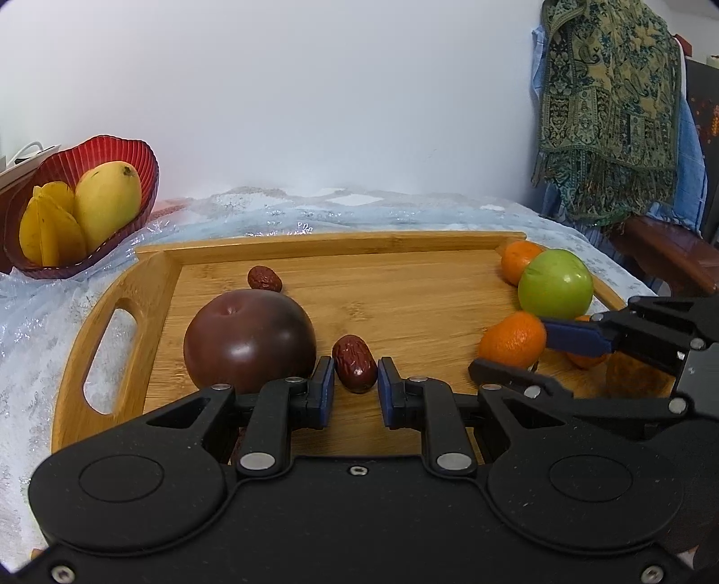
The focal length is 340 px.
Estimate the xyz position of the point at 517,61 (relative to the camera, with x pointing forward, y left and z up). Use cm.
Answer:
(51.6, -32.7, 45.1)

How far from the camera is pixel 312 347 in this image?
0.511ft

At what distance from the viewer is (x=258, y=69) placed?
1.446 ft

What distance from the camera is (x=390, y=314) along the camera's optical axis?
226 millimetres

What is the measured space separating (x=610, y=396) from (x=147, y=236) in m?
0.403

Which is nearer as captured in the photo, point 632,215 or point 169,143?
point 169,143

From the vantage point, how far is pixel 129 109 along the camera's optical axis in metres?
0.406

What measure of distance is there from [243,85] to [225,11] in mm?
139

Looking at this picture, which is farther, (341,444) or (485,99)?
(485,99)

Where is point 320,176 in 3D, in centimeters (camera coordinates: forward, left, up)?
(56.9, 6.6, 18.7)

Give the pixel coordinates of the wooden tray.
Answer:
(341, 310)

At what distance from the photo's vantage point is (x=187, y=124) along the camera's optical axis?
456 mm

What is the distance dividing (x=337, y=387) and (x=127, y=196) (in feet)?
0.887

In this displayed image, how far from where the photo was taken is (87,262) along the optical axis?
0.242 m

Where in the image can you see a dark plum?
[249, 339]

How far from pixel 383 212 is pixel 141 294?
29.7cm

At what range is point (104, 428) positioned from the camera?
0.370 feet

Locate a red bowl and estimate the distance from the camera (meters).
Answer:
(144, 154), 0.326 meters

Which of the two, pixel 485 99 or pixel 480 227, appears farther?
pixel 485 99

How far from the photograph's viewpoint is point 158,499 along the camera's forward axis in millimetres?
42
